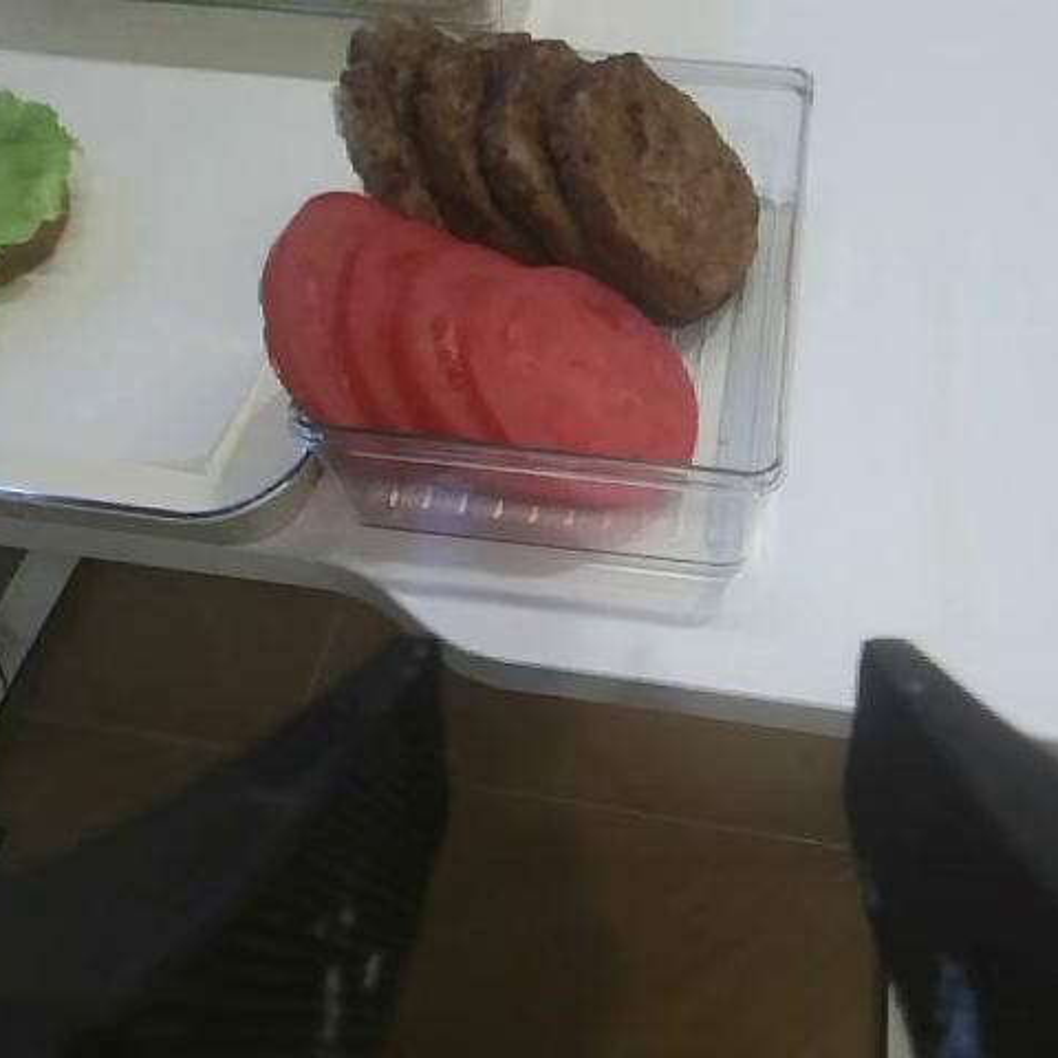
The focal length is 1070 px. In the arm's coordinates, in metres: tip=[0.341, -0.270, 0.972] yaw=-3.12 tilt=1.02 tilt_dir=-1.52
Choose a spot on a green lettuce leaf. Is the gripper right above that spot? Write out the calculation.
Green lettuce leaf: at (7, 148)
Going straight down, the gripper lands at: (675, 1011)
Offset right in the image ≈ -0.238 m
Offset up in the image ≈ 0.285 m
Image right, in the arm's axes = (cos(yaw), sin(yaw)) = (cos(-3.12), sin(-3.12)) = (-1.000, -0.022)
Image up, in the arm's axes = (-sin(yaw), cos(yaw)) = (0.022, -1.000)
Move = offset right · image right + offset up · image up = -0.238 · (-1.000, -0.022) + 0.285 · (0.022, -1.000) = (0.244, -0.280) m
Goal = tip + move = (0.341, -0.270) + (0.244, -0.280) = (0.585, -0.550) m
Distance to move = √(0.244² + (-0.280)²) = 0.371 m
Lined up (within 0.02 m)? 0.371 ≥ 0.02, so no
